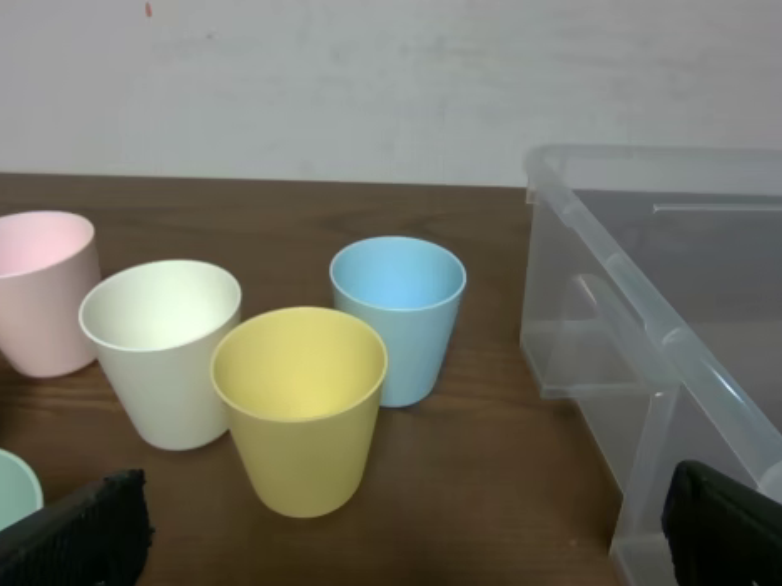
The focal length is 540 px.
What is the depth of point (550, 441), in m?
0.318
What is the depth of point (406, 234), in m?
0.514
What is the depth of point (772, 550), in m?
0.068
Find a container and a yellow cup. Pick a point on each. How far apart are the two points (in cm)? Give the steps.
Container: at (724, 301), depth ≈ 41.1 cm
Yellow cup: at (298, 364), depth ≈ 28.0 cm
Offset in the image plane ≈ 30.2 cm
Depth offset = 41.1 − 28.0 = 13.1 cm
Distance = √(offset in the image plane² + depth offset²) = √(30.2² + 13.1²) = 32.9 cm
